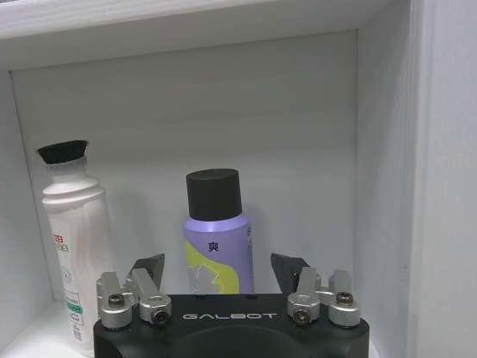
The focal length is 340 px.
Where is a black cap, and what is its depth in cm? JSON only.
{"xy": [213, 188], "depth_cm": 19.7}
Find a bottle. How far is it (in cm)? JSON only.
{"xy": [218, 229], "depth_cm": 19.9}
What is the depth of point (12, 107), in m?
0.27
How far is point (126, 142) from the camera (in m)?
0.27
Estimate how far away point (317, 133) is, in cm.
24.2
